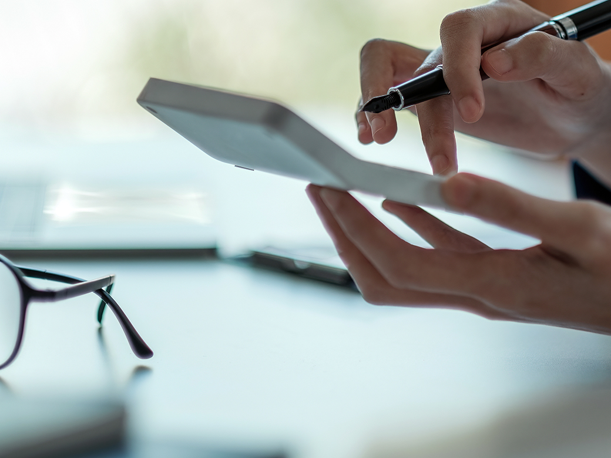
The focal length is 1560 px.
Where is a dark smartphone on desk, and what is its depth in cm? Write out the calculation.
Position in the image: (303, 263)
Edges: (242, 256), (349, 271)
Size in the image = sqrt((349 - 242)**2 + (271 - 256)**2) = 108 px
Real size ~ 5.5 cm
Distance from the camera = focal length * real size / size in the image = 1560 * 5.5 / 108 = 79.4 cm
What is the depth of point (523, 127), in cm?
81.4
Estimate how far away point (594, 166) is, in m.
0.84
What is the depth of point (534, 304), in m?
0.59
